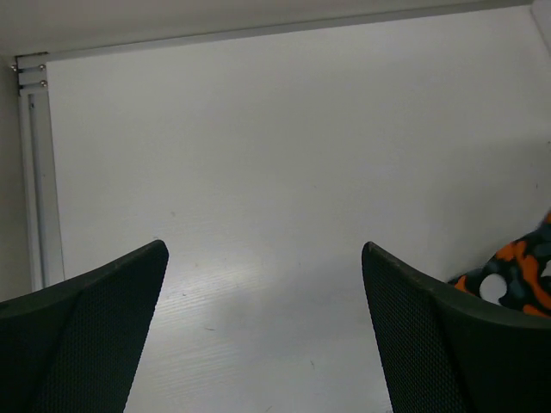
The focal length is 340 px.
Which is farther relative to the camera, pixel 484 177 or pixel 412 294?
pixel 484 177

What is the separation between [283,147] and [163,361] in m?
0.348

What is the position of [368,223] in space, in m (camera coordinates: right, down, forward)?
(0.140, 0.021, 0.513)

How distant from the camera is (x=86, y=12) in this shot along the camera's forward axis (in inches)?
19.04

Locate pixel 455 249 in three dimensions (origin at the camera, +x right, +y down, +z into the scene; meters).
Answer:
(0.277, 0.061, 0.519)

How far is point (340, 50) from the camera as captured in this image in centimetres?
58.7

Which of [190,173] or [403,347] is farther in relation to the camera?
[190,173]

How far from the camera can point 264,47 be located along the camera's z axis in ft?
1.869

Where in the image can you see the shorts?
[516, 275]

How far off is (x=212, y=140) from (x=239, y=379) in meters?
0.341

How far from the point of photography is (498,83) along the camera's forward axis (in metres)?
0.607

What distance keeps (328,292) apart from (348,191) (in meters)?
0.156

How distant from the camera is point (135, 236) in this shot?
47.4 centimetres

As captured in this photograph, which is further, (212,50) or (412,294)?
(212,50)

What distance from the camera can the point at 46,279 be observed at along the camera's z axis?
45.3cm

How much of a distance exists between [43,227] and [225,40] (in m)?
0.403

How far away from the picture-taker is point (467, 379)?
67 millimetres

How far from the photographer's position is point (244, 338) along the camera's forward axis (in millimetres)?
455
